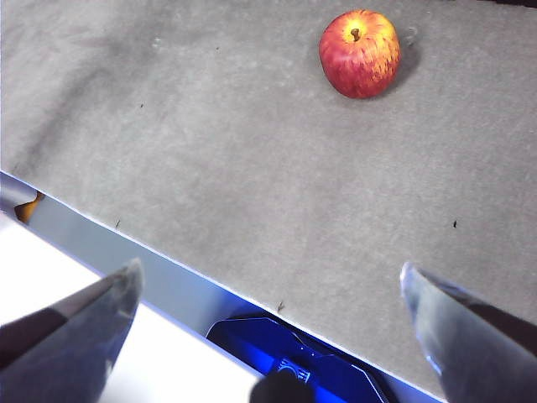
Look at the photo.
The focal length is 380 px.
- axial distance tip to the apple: 24 cm
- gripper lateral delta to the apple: 7 cm right
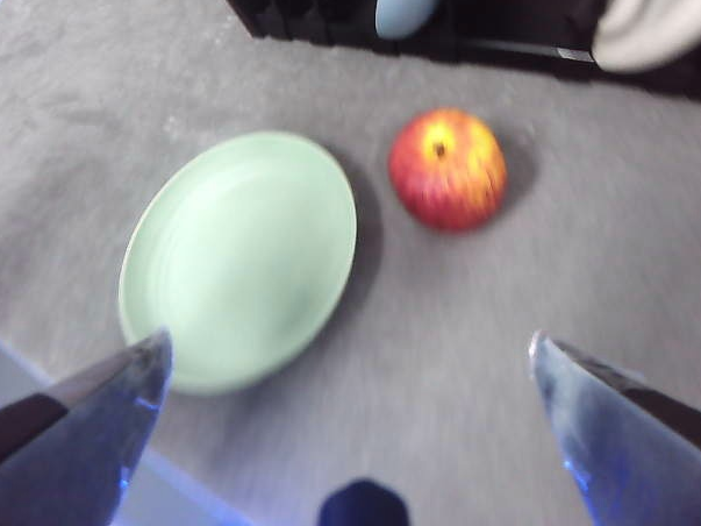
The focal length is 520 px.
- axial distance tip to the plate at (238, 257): 27 cm
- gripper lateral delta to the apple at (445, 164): 5 cm right
